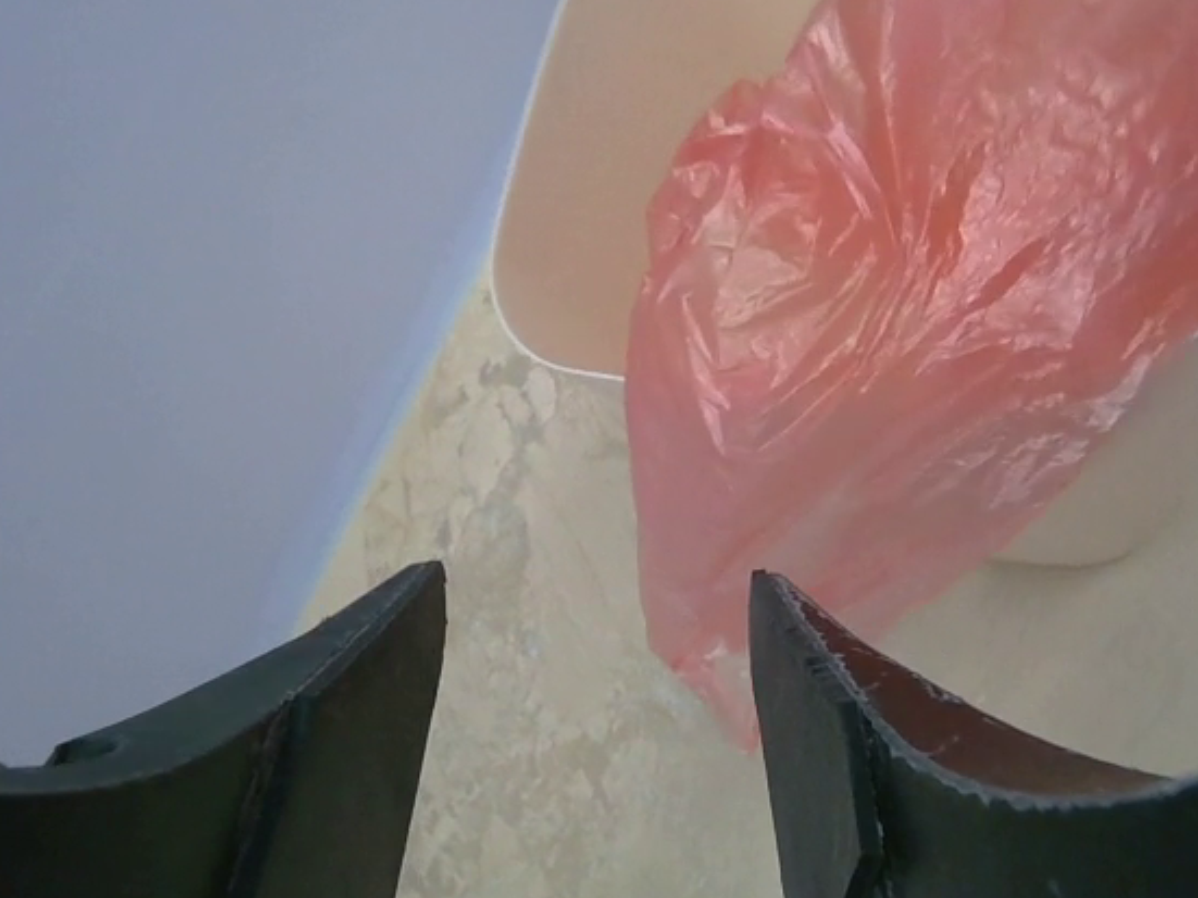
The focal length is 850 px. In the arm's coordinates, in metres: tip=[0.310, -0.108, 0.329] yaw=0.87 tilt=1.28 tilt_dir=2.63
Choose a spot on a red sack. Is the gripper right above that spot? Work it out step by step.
Red sack: at (1027, 144)
Going straight down, the gripper lands at: (968, 721)
Error right in the image: about 0.081 m
Error up in the image: about 0.057 m
Image right, in the arm's axes = (cos(yaw), sin(yaw)) = (cos(0.87), sin(0.87)) = (0.645, 0.764)
Image up, in the arm's axes = (-sin(yaw), cos(yaw)) = (-0.764, 0.645)
Move = error right * image right + error up * image up = 0.081 * (0.645, 0.764) + 0.057 * (-0.764, 0.645) = (0.009, 0.099) m
Target = tip + move = (0.310, -0.108) + (0.009, 0.099) = (0.319, -0.009) m
Length of the move = sqrt(0.009^2 + 0.099^2) = 0.099 m
Lined up (within 0.02 m)? 0.099 >= 0.02, so no
